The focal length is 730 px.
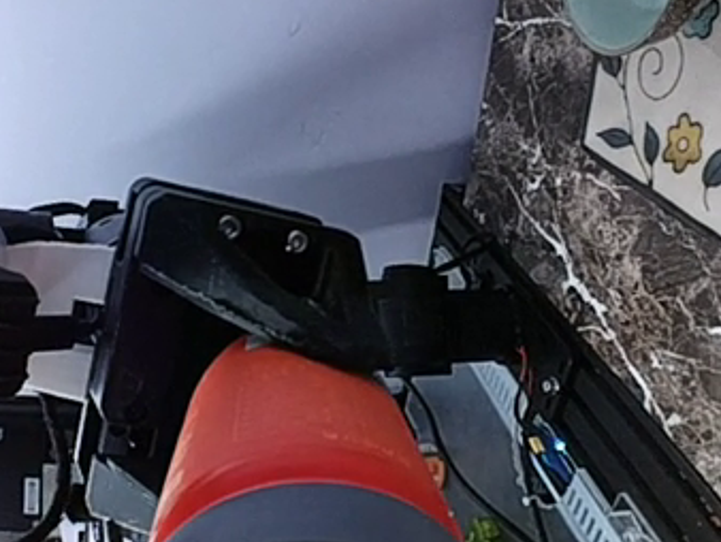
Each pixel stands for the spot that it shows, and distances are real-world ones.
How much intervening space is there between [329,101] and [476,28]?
0.551 feet

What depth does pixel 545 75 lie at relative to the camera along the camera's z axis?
22.83 inches

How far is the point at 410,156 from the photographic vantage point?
0.759m

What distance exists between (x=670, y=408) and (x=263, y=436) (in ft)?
1.256

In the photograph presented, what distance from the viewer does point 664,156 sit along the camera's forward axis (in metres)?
0.419

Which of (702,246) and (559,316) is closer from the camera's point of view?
(702,246)

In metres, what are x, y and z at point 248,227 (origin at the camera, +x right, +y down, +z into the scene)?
(-0.031, -0.012, 0.199)

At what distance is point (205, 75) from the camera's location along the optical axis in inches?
26.40

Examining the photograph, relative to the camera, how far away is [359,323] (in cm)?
16.8

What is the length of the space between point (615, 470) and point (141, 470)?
0.386 meters

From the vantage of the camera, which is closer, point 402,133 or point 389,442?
point 389,442

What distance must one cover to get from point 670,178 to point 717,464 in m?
0.171

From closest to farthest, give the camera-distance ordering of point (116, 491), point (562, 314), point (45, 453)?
1. point (116, 491)
2. point (562, 314)
3. point (45, 453)

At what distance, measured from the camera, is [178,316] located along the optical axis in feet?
0.677

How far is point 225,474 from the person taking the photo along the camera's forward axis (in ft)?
0.340

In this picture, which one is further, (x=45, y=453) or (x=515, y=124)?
(x=45, y=453)

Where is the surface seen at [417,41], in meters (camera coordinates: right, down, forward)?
(0.058, -0.226, 0.700)

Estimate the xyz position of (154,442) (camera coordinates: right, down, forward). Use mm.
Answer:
(-61, 52, 210)

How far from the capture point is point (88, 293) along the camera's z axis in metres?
0.213

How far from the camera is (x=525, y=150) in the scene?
2.014ft

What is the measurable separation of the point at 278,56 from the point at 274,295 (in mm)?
556

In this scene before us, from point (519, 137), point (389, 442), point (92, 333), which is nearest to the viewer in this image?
point (389, 442)

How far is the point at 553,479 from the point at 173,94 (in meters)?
0.488
